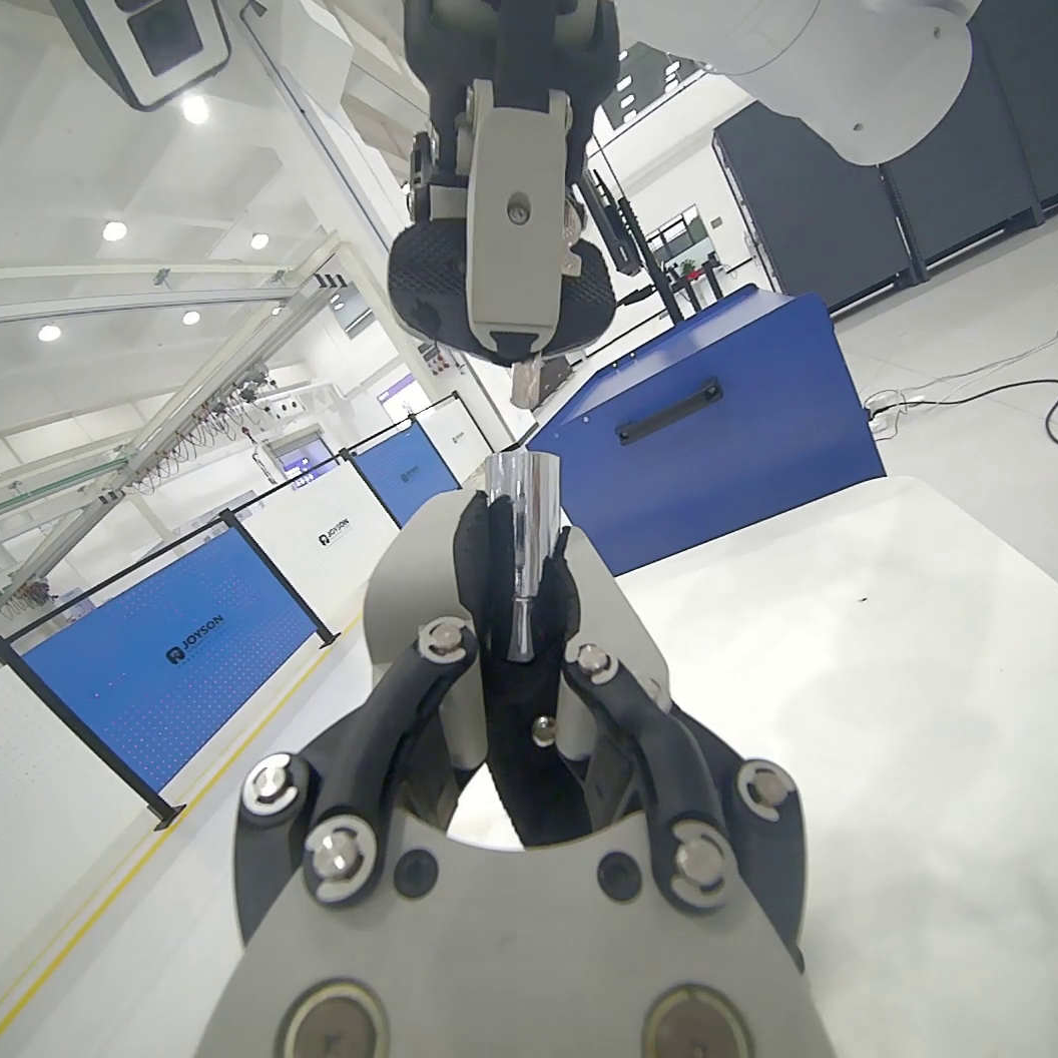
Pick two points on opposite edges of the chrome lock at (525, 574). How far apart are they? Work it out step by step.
Actual size: about 5.3 cm
Endpoints: (520, 447), (529, 660)
Size in the image = sqrt((529 - 520)^2 + (660 - 447)^2) = 213 px
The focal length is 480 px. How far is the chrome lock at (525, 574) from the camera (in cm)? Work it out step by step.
Distance = focal length * actual size / size in the image = 480 * 5.3 / 213 = 11.9 cm
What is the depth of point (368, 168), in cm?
436.7
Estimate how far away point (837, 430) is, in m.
0.577
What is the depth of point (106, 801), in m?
2.459
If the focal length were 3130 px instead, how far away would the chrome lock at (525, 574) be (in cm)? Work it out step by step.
Distance = focal length * actual size / size in the image = 3130 * 5.3 / 213 = 77.9 cm
